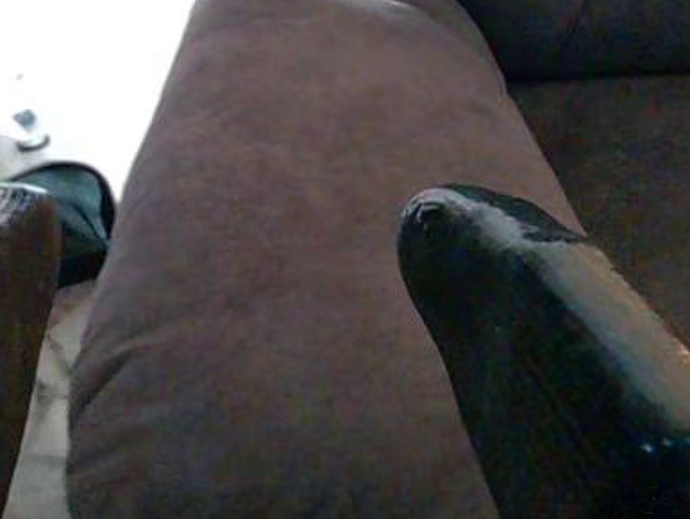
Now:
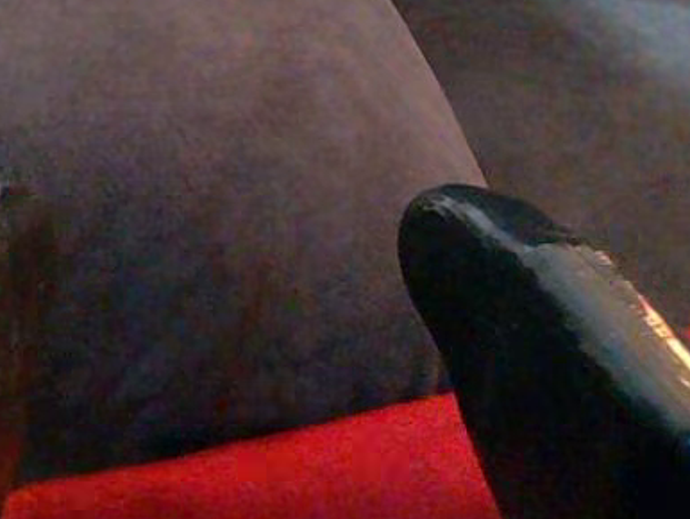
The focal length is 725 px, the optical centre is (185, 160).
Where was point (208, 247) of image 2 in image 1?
out of view
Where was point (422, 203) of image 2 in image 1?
on the gripper
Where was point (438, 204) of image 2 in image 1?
on the gripper
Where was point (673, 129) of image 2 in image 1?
out of view
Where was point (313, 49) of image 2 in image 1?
hidden
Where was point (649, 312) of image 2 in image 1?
on the gripper
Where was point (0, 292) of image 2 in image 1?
on the gripper
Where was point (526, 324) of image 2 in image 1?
on the gripper
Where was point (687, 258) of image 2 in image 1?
out of view
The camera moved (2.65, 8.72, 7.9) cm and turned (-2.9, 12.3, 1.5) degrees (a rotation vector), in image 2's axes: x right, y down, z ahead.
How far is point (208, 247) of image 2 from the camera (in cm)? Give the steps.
In image 1: out of view, so can't triangulate
Depth: about 17.8 cm
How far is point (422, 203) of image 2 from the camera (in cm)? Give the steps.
In image 1: it moves with the camera, so can't triangulate
Depth: about 10.1 cm
